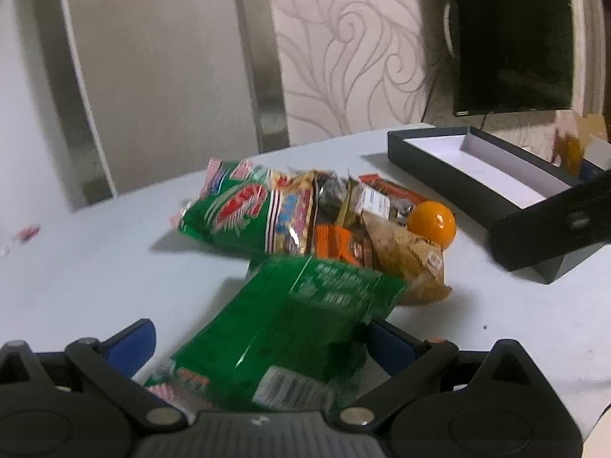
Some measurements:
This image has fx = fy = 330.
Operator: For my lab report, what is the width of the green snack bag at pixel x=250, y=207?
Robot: ~10 centimetres
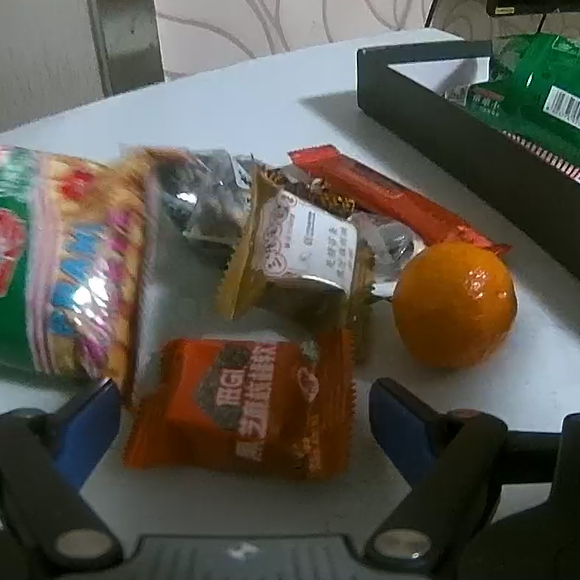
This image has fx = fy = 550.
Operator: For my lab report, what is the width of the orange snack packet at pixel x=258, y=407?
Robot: ~4 centimetres
